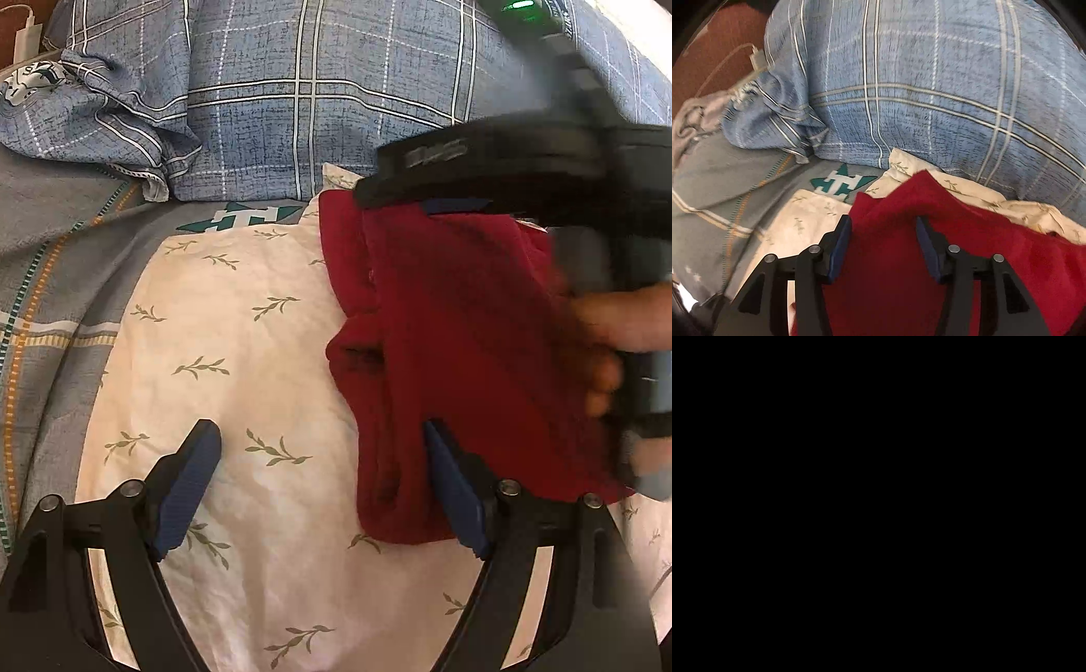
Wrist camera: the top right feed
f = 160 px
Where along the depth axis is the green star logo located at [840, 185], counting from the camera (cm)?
21.9 cm

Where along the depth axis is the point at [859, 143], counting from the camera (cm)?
23.4 cm

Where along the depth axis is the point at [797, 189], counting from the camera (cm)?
22.5 cm

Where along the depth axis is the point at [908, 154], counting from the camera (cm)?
19.0 cm

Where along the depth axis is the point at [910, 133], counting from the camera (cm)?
16.6 cm

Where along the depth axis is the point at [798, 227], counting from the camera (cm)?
16.5 cm

